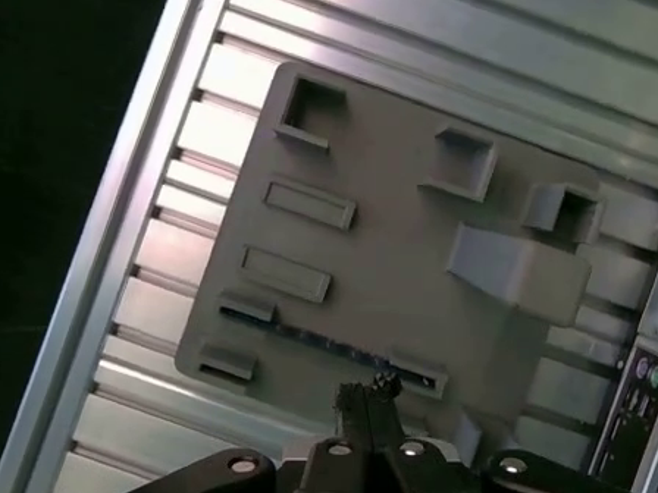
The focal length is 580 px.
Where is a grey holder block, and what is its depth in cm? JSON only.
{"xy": [539, 279], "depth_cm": 22.8}
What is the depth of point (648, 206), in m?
0.375
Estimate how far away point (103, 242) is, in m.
0.370
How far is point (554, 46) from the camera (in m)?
0.375
